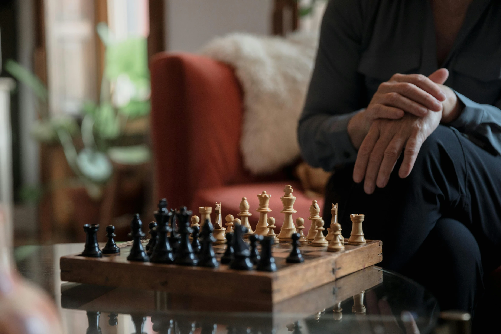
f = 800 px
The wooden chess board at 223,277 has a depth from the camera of 108 centimeters.
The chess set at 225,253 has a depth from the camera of 114 centimeters.
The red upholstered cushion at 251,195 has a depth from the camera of 200 centimeters.
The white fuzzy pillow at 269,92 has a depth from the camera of 228 centimeters.
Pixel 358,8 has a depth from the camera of 176 centimeters.
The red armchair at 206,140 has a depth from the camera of 217 centimeters.
